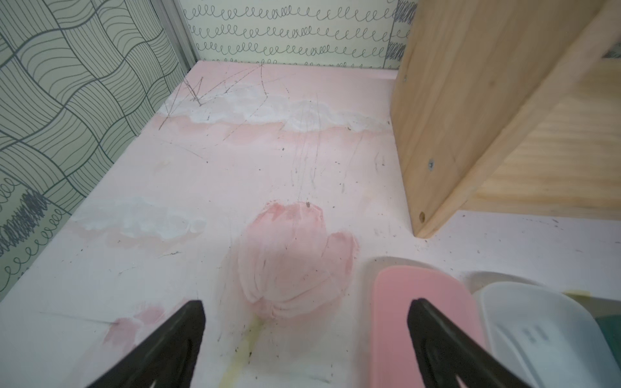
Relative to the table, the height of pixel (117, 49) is 6.2 centimeters.
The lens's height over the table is 19.9 centimeters.
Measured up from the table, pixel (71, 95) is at 5.4 centimeters.
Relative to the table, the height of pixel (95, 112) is 2.4 centimeters.
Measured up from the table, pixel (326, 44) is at 1.9 centimeters.
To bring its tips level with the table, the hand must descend 9.3 centimeters.
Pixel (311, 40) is 2.5 centimeters above the table.
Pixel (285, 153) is 0.0 centimeters above the table.
